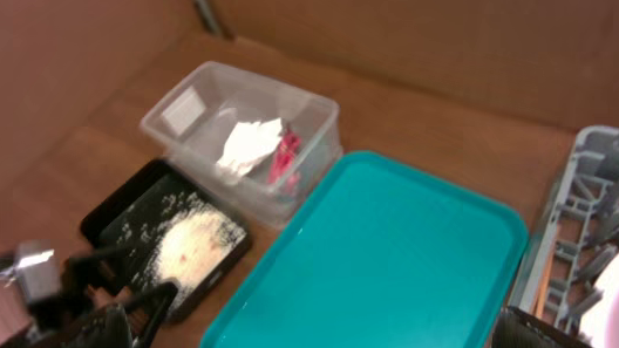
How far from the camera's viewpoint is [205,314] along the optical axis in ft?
1.77

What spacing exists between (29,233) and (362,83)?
699mm

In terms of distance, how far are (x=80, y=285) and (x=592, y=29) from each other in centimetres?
66.3

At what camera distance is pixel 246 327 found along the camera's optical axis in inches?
20.21

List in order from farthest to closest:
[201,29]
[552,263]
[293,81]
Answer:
[201,29] → [293,81] → [552,263]

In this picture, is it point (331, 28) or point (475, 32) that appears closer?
point (475, 32)

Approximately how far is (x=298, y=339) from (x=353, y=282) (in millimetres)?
104

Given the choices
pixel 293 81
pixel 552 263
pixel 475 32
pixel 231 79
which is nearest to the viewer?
pixel 552 263

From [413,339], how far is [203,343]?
0.893 feet

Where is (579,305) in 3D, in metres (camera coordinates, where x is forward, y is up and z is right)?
(0.418, -0.148, 0.304)

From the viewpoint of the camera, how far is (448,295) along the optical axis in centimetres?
48.3

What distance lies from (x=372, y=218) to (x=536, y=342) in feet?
1.65

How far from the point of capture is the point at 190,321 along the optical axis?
1.758 feet

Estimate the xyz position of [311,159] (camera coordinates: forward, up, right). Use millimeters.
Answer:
(583, 21, 3)

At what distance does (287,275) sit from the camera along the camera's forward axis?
1.794 feet

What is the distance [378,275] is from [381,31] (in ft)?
1.39

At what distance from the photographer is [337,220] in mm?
585

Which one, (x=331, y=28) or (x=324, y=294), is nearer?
(x=324, y=294)

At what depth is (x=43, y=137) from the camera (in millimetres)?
823

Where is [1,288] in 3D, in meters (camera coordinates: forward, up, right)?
(0.642, -0.198, -0.529)

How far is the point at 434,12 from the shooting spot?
58.8 cm

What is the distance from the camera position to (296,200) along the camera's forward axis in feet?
1.95

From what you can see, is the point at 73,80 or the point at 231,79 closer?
the point at 231,79
